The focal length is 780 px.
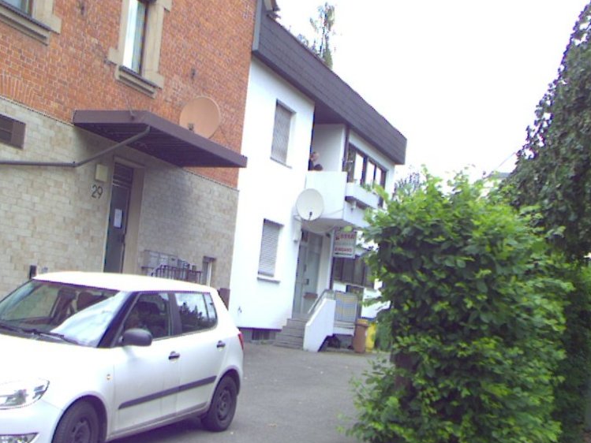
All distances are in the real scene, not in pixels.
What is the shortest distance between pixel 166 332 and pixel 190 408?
2.48 feet

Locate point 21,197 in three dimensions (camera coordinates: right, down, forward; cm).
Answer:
(-402, -36, 1110)

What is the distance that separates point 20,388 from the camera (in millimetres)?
5232

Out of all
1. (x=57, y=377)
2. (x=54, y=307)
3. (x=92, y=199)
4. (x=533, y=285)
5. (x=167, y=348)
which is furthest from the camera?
(x=92, y=199)

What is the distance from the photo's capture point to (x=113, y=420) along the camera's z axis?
5.99 m

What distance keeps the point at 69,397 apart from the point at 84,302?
179cm

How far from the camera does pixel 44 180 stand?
11559 mm

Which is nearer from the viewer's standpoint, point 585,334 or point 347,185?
point 585,334

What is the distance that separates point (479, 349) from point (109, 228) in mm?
8431

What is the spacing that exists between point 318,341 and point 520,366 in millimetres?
13981

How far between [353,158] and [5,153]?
645 inches

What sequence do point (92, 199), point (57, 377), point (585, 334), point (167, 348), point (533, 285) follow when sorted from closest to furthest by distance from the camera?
point (57, 377) → point (533, 285) → point (167, 348) → point (585, 334) → point (92, 199)

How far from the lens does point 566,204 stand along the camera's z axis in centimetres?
738

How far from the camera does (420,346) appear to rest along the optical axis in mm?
6338

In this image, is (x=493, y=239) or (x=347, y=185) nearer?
(x=493, y=239)

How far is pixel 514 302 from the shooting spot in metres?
6.20

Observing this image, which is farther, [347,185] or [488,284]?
[347,185]

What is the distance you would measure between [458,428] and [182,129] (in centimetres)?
782

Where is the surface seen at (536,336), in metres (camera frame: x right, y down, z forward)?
(1.98, 0.94, 6.79)

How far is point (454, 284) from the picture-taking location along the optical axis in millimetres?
6243

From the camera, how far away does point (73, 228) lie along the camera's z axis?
12.3m

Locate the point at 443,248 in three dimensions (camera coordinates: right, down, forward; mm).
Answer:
(1132, 219, 6344)

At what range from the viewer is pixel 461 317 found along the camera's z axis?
243 inches
